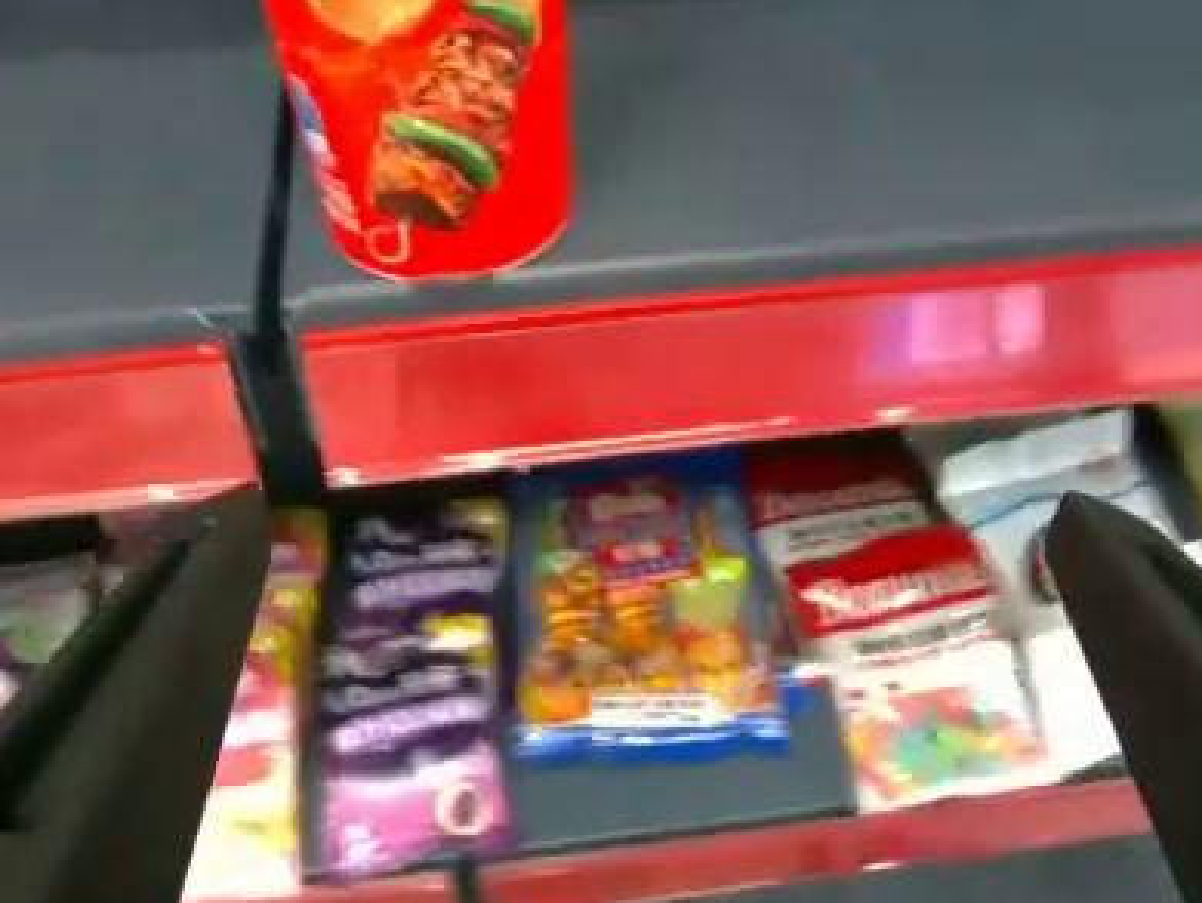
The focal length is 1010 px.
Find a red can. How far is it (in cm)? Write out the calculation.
Position in the image: (426, 121)
Edge pixels: (303, 138), (568, 138)
Size in pixels = 568 - 303 = 265 px
Actual size ≈ 6.1 cm
Depth = focal length * actual size / size in pixels = 1010 * 6.1 / 265 = 23.2 cm
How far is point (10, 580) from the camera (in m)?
0.669
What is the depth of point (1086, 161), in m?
0.271
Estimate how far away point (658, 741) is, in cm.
57.9
